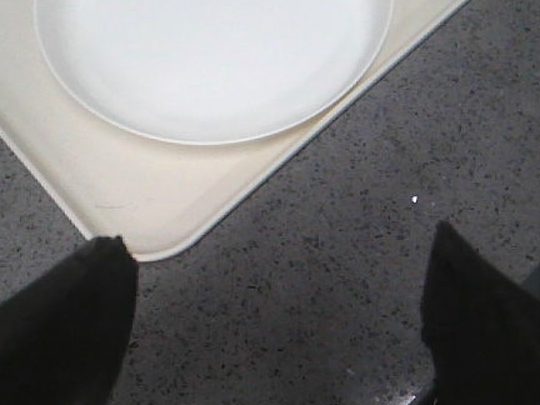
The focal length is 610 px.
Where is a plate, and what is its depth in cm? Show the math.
Position in the image: (213, 5)
Edge pixels: (34, 8), (391, 8)
Size in pixels = 391 - 34 = 357 px
Actual size ≈ 18.3 cm
Depth = focal length * actual size / size in pixels = 610 * 18.3 / 357 = 31.3 cm
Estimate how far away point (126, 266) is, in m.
0.11
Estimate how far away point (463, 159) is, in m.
0.30
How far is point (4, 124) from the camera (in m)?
0.30
